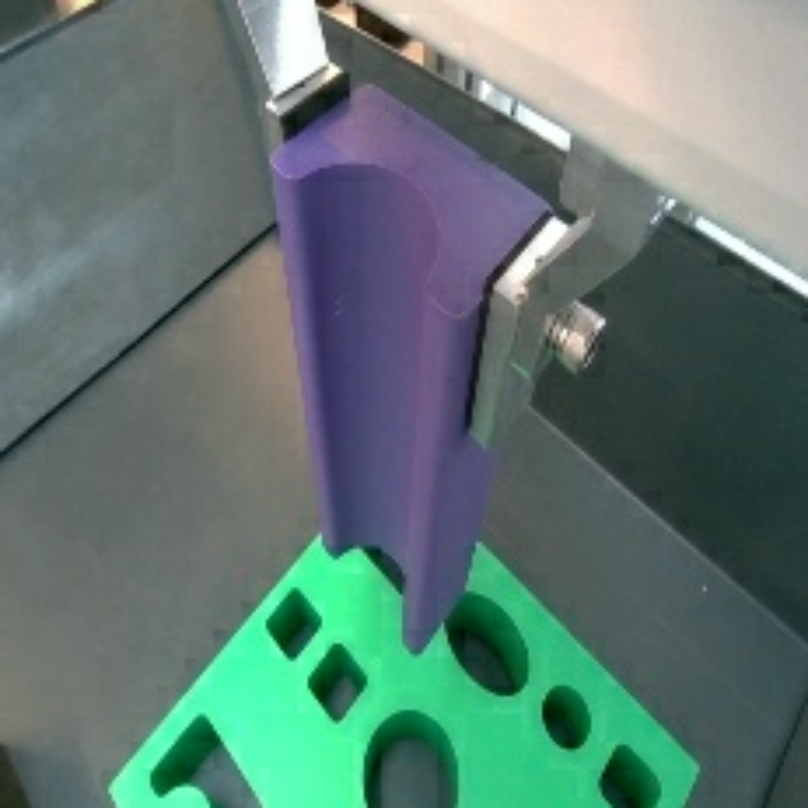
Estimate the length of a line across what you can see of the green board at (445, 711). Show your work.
Real size ≈ 26.5 cm
Opposite edges: (173, 711), (645, 711)
Size in pixels = 645 - 173 = 472 px
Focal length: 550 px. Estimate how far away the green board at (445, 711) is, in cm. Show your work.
Depth = focal length · real size / size in pixels = 550 · 26.5 / 472 = 30.9 cm
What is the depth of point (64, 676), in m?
0.373
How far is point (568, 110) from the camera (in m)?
0.074
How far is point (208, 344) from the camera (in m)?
0.503
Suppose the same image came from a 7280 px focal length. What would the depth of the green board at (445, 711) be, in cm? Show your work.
Depth = focal length · real size / size in pixels = 7280 · 26.5 / 472 = 408.7 cm
